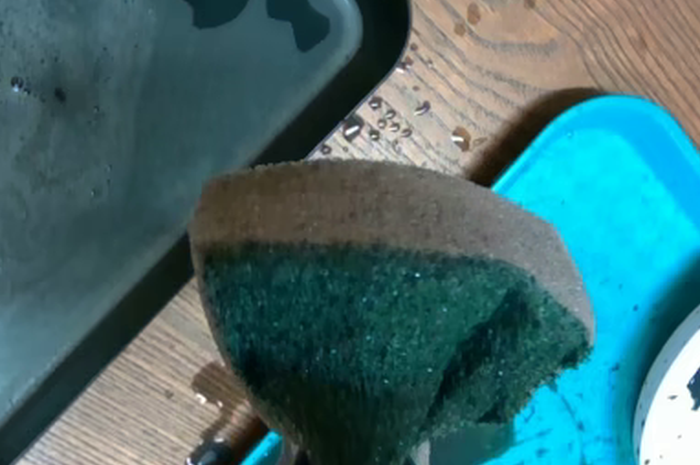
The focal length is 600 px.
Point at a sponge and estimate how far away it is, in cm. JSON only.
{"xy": [394, 299], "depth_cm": 6.9}
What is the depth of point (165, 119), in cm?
22.1
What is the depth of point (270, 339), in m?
0.071
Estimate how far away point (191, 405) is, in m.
0.260
